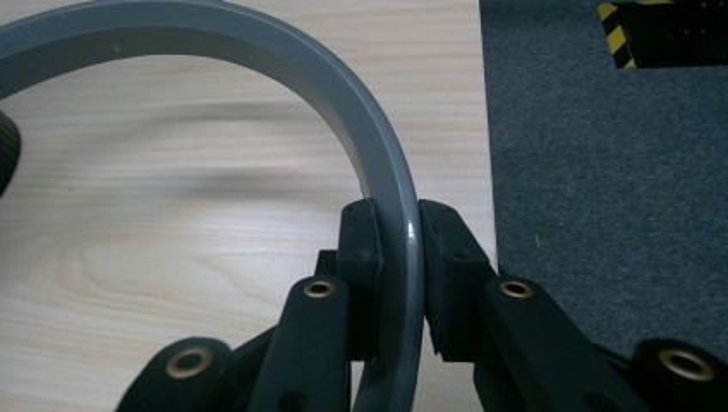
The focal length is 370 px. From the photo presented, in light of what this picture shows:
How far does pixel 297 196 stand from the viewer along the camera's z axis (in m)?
0.20

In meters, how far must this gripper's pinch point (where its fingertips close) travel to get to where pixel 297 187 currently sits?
0.10

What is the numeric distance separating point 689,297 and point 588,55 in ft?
2.52

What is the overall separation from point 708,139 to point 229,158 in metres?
1.18

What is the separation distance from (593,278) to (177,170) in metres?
0.83

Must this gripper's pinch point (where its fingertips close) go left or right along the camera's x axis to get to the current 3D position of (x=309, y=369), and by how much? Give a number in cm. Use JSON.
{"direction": "left", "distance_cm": 1.6}

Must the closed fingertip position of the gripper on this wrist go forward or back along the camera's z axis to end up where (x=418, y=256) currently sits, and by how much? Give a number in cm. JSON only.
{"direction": "back", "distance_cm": 2.0}

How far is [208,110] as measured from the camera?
0.25 metres

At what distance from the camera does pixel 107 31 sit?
15.4 centimetres

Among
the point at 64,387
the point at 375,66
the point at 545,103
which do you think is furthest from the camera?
the point at 545,103

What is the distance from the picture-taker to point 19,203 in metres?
0.23

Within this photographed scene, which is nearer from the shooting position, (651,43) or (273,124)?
(273,124)

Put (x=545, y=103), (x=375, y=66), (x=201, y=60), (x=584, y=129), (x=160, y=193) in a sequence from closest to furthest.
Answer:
(x=160, y=193)
(x=375, y=66)
(x=201, y=60)
(x=584, y=129)
(x=545, y=103)

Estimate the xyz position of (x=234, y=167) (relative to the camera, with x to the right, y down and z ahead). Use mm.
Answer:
(-75, -23, 218)

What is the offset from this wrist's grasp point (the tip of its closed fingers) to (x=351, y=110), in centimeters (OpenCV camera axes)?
(-1.3, -3.9, 0.6)

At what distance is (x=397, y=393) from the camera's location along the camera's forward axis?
0.08 meters

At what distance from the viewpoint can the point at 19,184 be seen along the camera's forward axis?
0.24m

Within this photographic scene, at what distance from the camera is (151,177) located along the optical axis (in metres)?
0.22

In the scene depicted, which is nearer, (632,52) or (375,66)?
(375,66)

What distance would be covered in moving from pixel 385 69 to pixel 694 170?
99.6cm

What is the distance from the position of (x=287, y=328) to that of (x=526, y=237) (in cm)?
88.4

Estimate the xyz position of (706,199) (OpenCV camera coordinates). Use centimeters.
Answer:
(77.7, -1.5, 83.4)

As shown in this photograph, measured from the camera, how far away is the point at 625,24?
1.18m

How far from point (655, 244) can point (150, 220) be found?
95.7cm

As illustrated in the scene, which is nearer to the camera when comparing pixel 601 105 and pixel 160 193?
pixel 160 193

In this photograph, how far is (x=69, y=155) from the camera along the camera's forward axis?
0.25 m

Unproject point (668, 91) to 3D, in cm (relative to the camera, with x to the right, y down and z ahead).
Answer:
(84.4, -31.6, 101.7)
